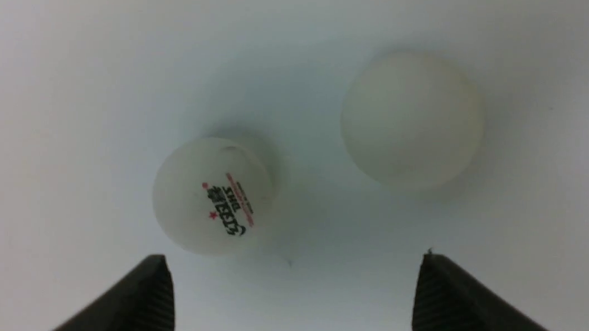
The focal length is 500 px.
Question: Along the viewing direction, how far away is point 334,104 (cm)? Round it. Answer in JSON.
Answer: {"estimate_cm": 20}

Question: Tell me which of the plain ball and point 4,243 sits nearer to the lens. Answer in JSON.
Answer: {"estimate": "plain ball"}

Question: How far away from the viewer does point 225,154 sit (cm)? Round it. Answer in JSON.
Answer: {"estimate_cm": 19}

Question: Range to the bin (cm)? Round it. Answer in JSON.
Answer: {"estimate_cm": null}

